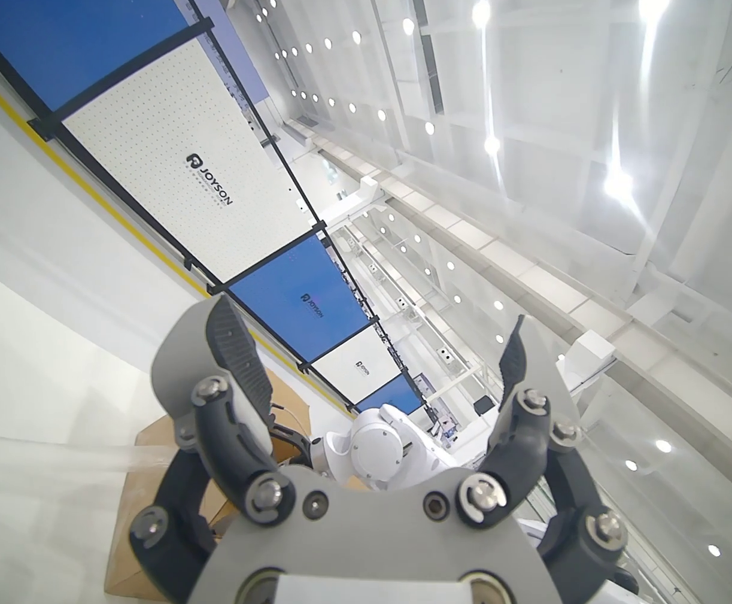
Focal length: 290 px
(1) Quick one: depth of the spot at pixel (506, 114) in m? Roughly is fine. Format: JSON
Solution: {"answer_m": 8.2}
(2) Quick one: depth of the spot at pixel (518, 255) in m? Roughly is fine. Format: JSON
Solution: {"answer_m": 9.6}
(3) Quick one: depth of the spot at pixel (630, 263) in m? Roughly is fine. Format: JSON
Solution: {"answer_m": 7.5}
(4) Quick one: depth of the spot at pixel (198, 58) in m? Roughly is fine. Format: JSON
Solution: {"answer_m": 1.6}
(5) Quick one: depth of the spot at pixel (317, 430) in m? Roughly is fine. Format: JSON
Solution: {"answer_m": 3.0}
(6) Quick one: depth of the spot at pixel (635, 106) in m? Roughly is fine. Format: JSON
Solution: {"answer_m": 5.7}
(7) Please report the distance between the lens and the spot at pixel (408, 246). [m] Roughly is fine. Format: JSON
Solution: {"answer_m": 13.1}
